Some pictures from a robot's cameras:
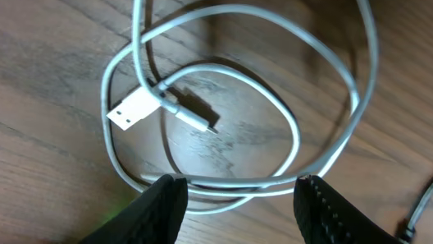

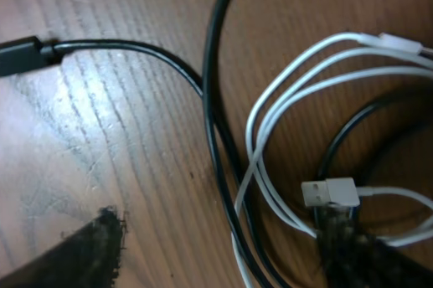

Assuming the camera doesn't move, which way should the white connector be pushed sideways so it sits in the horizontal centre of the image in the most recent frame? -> left
